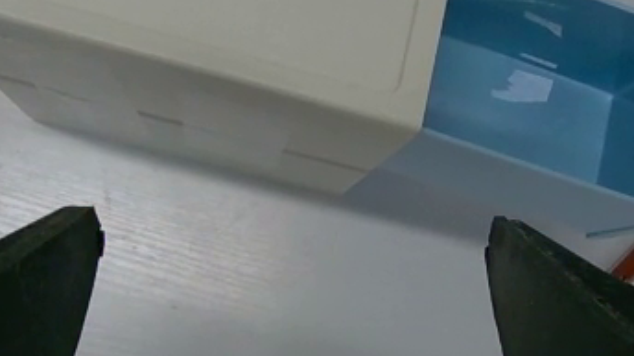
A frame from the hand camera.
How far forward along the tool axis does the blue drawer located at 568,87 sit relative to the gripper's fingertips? Something like 5.9 in.
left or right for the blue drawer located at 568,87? Easy: right.
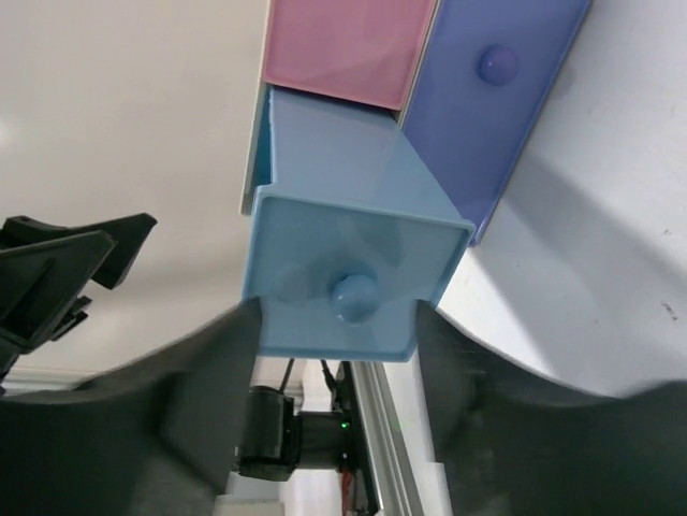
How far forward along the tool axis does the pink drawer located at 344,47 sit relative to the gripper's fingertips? Something like 5.2 in.
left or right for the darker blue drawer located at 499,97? Easy: right.
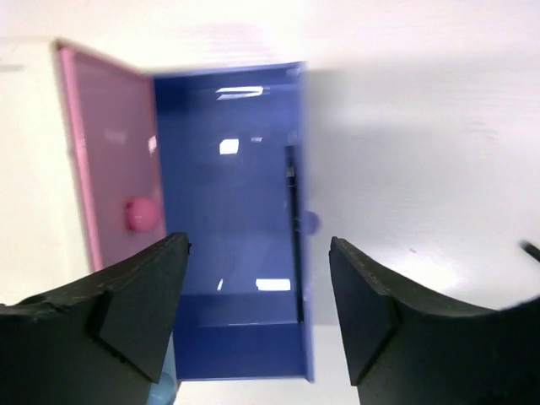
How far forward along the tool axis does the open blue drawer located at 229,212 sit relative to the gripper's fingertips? Something like 4.1 in.
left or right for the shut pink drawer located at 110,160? Easy: left.
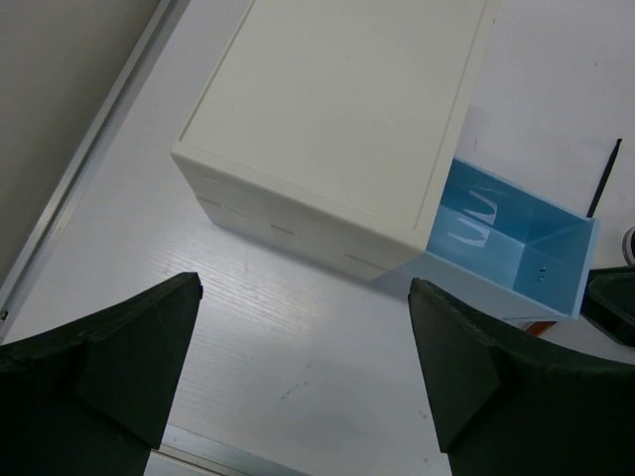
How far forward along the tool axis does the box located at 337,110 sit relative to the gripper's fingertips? Something like 5.7 in.
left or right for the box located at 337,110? Easy: right.
